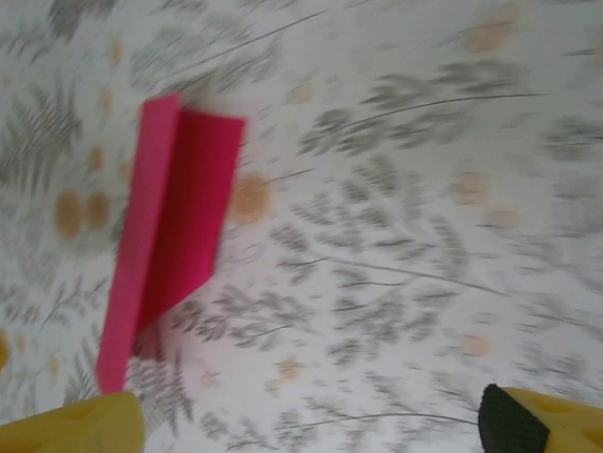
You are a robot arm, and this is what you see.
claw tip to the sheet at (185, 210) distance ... 0.190 m
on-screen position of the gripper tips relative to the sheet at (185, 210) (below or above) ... below
